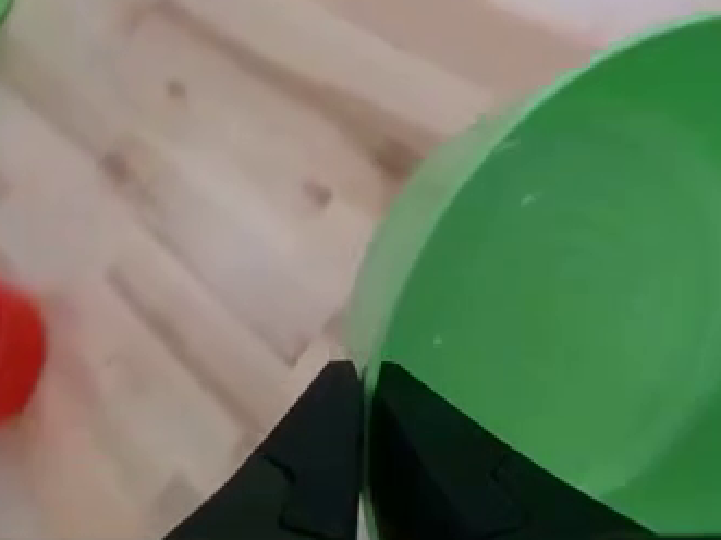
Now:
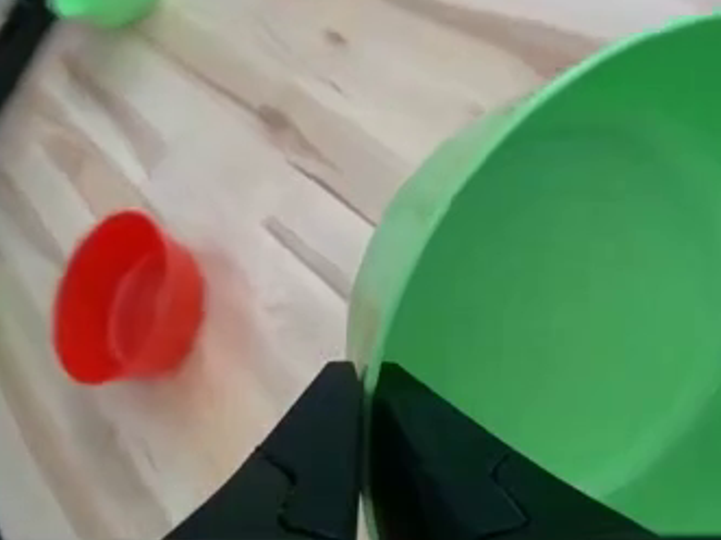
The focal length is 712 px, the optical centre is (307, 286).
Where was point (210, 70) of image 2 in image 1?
[54, 107]
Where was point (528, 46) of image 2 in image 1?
[348, 117]
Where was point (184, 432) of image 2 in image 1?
[22, 483]
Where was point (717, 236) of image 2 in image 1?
moved
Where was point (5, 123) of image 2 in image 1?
out of view
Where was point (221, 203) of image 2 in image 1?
[62, 249]
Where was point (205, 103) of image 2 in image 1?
[49, 141]
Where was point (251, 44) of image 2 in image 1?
[96, 84]
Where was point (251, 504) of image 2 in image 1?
on the gripper
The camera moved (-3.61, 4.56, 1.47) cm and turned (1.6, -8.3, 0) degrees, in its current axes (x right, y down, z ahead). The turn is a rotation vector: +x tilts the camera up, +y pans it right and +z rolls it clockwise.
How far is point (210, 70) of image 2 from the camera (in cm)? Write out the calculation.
Match in image 1: (54, 107)
Lens distortion: small
Without the rotation = (54, 107) rotated by (-1.6, 8.3, 0) degrees = (166, 135)
Parallax in y = 135 - 70 = 65 px
Pixels from centre = 135 - 286 = -151 px
Depth = (focal length * move down - pixels from centre * move ahead) / parallax = (712 * 4.56 - (-151) * 1.47) / 65 = (3246.72 - (-221.97)) / 65 = 3468.69 / 65 = 53.4 cm
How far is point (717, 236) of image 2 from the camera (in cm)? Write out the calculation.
Match in image 1: it moved, so can't triangulate
Estimated depth ≈ 15.3 cm
